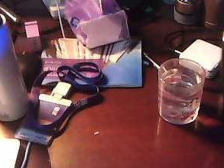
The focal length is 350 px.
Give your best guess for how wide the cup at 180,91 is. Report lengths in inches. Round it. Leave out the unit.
3
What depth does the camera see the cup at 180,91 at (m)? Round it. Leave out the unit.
0.56
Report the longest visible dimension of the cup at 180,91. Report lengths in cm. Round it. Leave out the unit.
12
